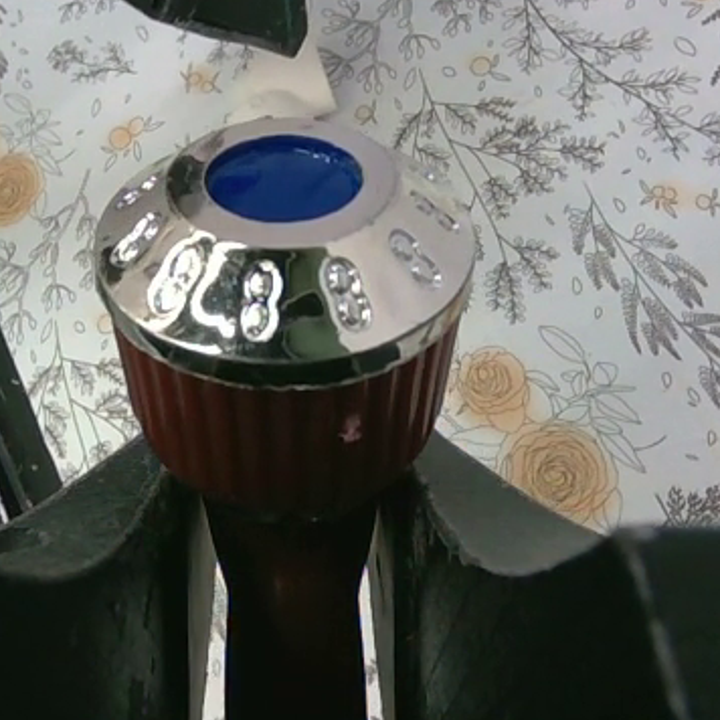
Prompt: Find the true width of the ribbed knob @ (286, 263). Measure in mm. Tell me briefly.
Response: The ribbed knob @ (286, 263) has a width of 37 mm.

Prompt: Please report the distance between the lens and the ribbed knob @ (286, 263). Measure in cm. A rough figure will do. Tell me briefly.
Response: The ribbed knob @ (286, 263) has a depth from the camera of 7 cm.

